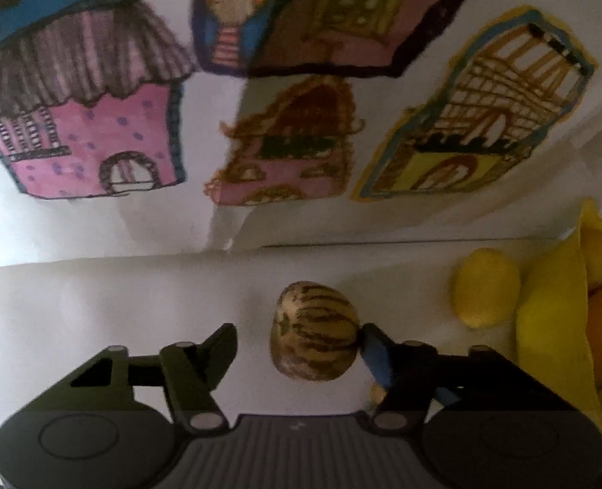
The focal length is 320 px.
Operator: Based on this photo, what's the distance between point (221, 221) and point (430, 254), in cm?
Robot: I'd say 17.1 cm.
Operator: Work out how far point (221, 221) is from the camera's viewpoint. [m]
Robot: I'd estimate 0.124 m.
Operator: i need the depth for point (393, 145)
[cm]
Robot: Close to 9.8 cm.
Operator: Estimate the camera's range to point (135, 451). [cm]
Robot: It's about 4.5 cm away.
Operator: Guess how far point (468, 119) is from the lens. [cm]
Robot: I'd estimate 9.2 cm.
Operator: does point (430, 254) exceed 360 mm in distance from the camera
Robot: no
